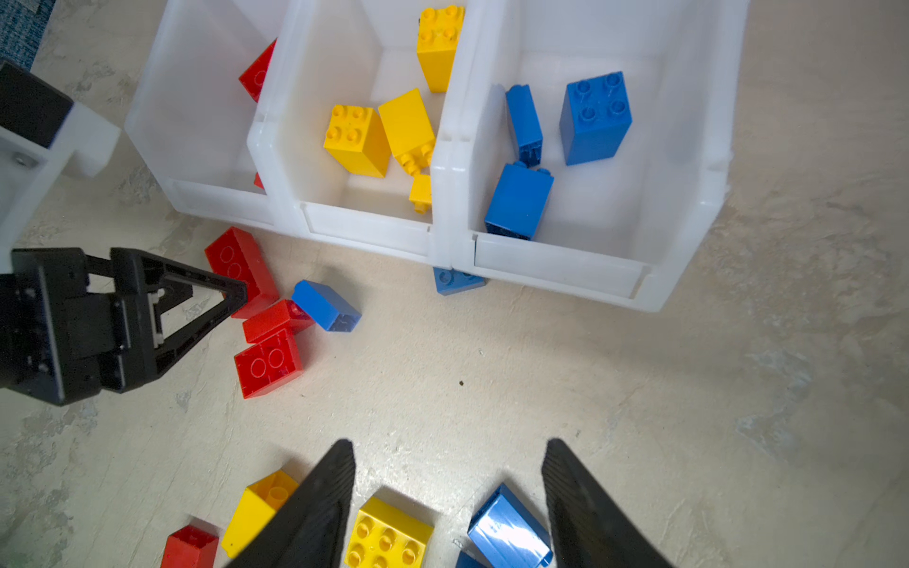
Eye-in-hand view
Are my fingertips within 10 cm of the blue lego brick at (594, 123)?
No
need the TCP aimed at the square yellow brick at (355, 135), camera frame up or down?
Up
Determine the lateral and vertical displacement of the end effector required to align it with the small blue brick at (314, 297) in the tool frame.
Left 9.3 cm, down 2.4 cm
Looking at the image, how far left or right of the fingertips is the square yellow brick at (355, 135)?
Left 6.2 cm
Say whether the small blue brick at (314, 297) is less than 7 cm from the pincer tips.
No
